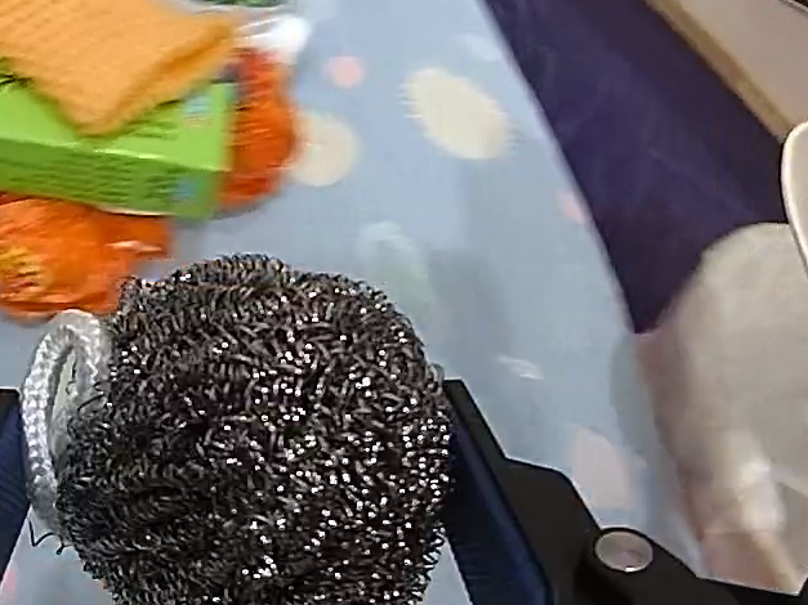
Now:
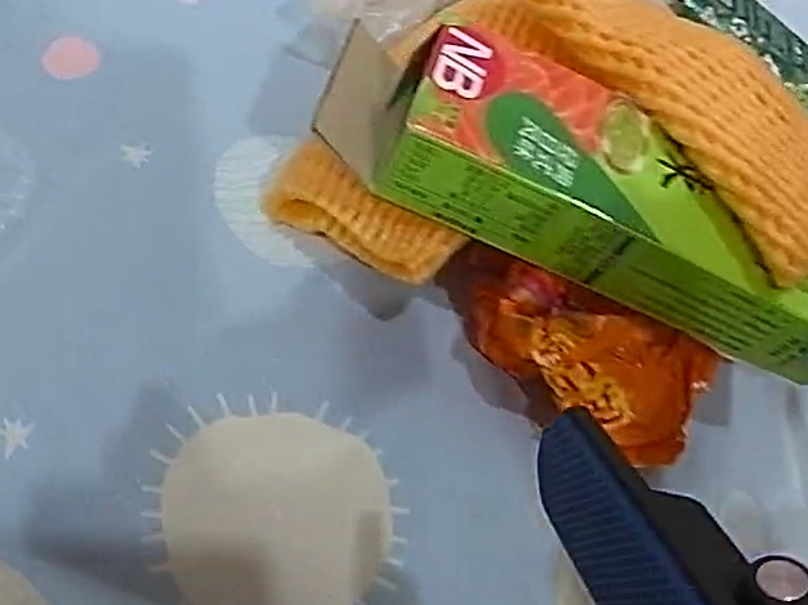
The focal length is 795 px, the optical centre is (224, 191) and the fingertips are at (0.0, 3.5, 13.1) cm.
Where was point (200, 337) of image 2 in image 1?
out of view
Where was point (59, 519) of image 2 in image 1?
out of view
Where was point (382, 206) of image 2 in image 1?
out of view
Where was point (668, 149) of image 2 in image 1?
out of view
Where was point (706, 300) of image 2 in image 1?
[56, 167]
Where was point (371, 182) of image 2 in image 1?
out of view
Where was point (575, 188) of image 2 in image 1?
out of view
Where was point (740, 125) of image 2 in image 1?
[55, 30]
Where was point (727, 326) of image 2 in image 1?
[90, 183]
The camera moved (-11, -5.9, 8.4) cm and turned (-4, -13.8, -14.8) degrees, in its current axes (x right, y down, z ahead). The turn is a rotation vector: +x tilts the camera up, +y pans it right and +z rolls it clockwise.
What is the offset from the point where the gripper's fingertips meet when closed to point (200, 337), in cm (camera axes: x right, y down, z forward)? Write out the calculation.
Same point in image 1: out of view, so can't triangulate
Estimated depth ≈ 21.3 cm
Right of the camera = (x − centre x) × depth / focal length = (200 − 224) × 21.3 / 795 = -0.6 cm
Down from the camera = (y − centre y) × depth / focal length = (337 − 191) × 21.3 / 795 = 3.9 cm
From the fingertips = (right, down, depth) − fingertips = (-0.6, 3.9, 21.3) − (0.0, 3.5, 13.1) = (-0.6, 0.4, 8.2) cm
Between the fingers? no
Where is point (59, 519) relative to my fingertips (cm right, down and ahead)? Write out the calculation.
Same point in image 1: out of view, so can't triangulate
Estimated depth ≈ 18.2 cm
Right of the camera ≈ -4.1 cm
Down from the camera ≈ 8.1 cm
From the fingertips = (right, down, depth) − fingertips = (-4.1, 8.1, 18.2) − (0.0, 3.5, 13.1) = (-4.1, 4.6, 5.1) cm
Between the fingers? no
